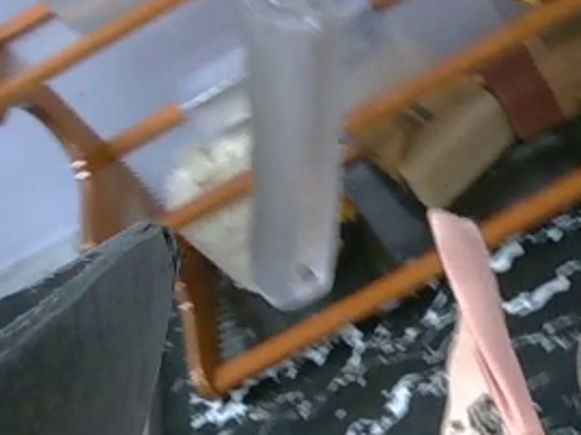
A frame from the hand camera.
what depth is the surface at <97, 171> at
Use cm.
Around 71.4 cm
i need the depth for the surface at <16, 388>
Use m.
Around 0.100 m
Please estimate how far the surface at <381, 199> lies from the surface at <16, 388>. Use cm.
Around 66.1 cm
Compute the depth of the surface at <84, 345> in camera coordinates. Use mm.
Around 117 mm
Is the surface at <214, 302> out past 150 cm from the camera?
No
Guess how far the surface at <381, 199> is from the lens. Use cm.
Around 75.1 cm
